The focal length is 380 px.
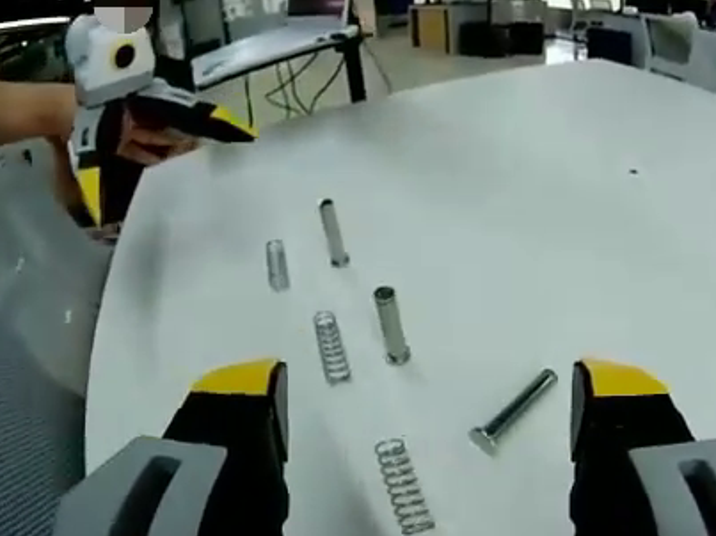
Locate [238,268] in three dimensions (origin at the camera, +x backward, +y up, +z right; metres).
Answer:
(-0.330, -0.003, -0.108)

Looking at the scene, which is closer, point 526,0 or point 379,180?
point 379,180

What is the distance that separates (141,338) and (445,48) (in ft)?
17.123

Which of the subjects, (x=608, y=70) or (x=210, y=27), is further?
(x=210, y=27)

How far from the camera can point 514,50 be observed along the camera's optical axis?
13.610ft

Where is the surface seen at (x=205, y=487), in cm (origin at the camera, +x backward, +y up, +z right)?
(-5.9, -4.3, -3.0)

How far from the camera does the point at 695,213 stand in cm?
25.9

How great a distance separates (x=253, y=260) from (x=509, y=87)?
1.982 feet

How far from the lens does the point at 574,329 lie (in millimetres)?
214

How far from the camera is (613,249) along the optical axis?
0.257 metres

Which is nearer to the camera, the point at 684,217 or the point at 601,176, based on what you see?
the point at 684,217

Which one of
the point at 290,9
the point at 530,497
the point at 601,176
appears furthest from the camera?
the point at 290,9

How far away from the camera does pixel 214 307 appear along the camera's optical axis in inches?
11.61

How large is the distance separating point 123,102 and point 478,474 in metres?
0.385

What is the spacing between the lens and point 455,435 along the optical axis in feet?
0.602

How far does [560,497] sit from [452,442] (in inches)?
2.56

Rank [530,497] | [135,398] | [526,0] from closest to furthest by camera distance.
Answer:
[530,497] → [135,398] → [526,0]

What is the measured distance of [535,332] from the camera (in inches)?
8.68

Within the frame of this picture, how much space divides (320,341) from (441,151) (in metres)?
0.305

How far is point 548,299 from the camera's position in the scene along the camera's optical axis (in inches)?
9.40

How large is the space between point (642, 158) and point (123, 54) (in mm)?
578

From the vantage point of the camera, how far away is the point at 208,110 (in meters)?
0.312

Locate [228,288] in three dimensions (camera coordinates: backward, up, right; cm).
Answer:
(-31.0, -2.0, -11.1)
